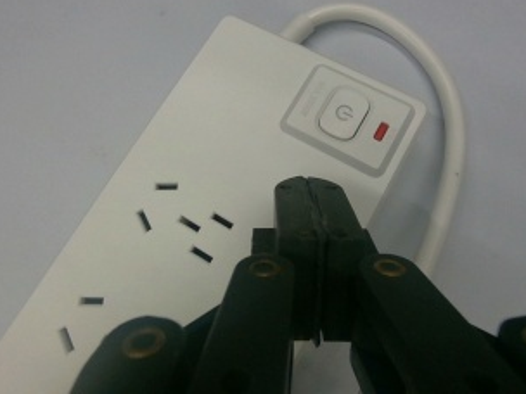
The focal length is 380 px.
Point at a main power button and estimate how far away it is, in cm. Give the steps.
Pixel: (345, 109)
Endpoints: (332, 136), (355, 89)
Size in the image = √((355 − 332)² + (136 − 89)²) = 52 px
Real size ≈ 1.9 cm
Depth = focal length × real size / size in the image = 380 × 1.9 / 52 = 13.9 cm
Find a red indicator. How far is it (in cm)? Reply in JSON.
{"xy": [381, 130], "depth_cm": 12.7}
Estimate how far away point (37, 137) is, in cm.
17.0
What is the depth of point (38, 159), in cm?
16.7
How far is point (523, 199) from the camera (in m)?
0.142
